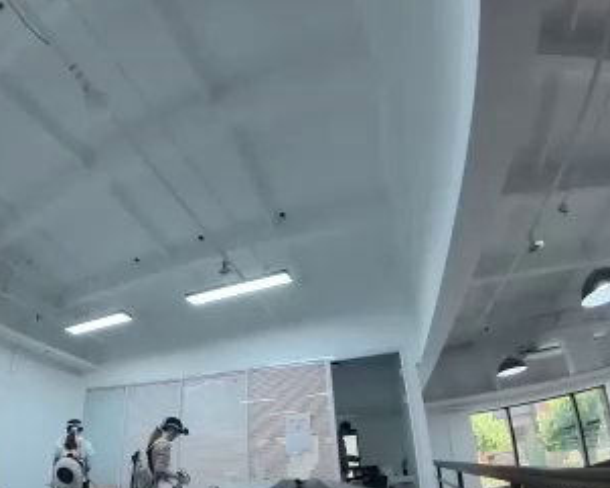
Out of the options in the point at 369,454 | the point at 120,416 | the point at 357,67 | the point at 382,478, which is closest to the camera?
the point at 357,67

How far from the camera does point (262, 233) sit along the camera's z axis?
358.8 cm

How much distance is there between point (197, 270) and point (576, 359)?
6.11 meters

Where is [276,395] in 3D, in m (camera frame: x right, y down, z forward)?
(-0.356, 1.846, 3.396)

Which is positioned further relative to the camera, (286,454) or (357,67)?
(286,454)

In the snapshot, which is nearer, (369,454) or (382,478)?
(382,478)

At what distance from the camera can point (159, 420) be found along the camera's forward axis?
11.485 ft

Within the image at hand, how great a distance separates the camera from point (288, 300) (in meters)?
4.19

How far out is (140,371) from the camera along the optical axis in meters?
4.11

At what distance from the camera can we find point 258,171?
121.50 inches

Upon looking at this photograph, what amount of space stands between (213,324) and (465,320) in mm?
4288

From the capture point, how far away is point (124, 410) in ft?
12.22

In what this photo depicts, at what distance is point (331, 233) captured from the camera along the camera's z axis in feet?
11.45

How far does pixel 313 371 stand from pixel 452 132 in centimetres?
305.9

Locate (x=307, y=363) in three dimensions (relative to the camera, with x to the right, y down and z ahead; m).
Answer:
(0.027, 1.467, 3.558)

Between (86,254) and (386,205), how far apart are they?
12.587ft

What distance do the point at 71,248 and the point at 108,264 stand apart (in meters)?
0.54

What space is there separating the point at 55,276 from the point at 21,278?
2.233ft

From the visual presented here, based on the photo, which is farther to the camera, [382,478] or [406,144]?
[382,478]

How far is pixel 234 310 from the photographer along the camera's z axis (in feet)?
14.21

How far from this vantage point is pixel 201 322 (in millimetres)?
4356

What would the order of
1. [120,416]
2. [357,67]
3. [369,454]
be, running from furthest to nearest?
[369,454] → [120,416] → [357,67]

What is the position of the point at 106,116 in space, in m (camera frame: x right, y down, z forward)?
(-1.718, -1.217, 2.472)
